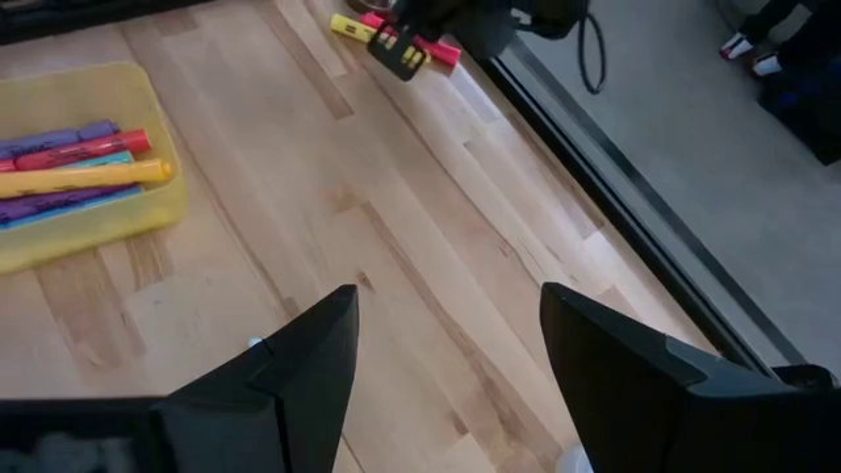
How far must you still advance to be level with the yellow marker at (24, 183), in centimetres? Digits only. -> 21.9
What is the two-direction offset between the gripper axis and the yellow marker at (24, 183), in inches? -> left by 12.3 / down by 0.9
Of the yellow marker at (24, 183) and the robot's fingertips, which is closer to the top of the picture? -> the yellow marker at (24, 183)
